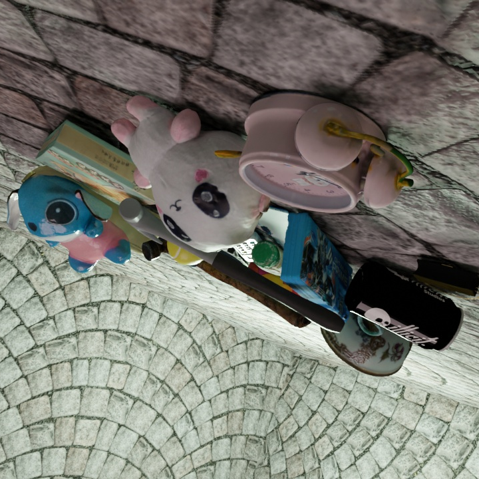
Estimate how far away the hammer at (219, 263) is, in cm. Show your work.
Edge pixels: (119, 204), (341, 331)
Real size parallel to the image plane: about 32.6 cm
Size in pixels = sqrt((341 - 119)^2 + (331 - 204)^2) = 256 px
Focal length: about 610 px
Distance = focal length * real size / size in pixels = 610 * 32.6 / 256 = 77.7 cm
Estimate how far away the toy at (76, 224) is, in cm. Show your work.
Edge pixels: (17, 189), (127, 261)
Real size parallel to the image plane: about 20.0 cm
Size in pixels = sqrt((127 - 17)^2 + (261 - 189)^2) = 131 px
Distance = focal length * real size / size in pixels = 610 * 20.0 / 131 = 93.1 cm
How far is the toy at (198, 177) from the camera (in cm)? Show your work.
Edge pixels: (142, 95), (214, 252)
Real size parallel to the image plane: about 17.2 cm
Size in pixels = sqrt((214 - 142)^2 + (252 - 95)^2) = 173 px
Distance = focal length * real size / size in pixels = 610 * 17.2 / 173 = 60.6 cm
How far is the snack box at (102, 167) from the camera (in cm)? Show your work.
Edge pixels: (44, 142), (154, 203)
Real size parallel to the image plane: about 16.6 cm
Size in pixels = sqrt((154 - 44)^2 + (203 - 142)^2) = 126 px
Distance = focal length * real size / size in pixels = 610 * 16.6 / 126 = 80.4 cm
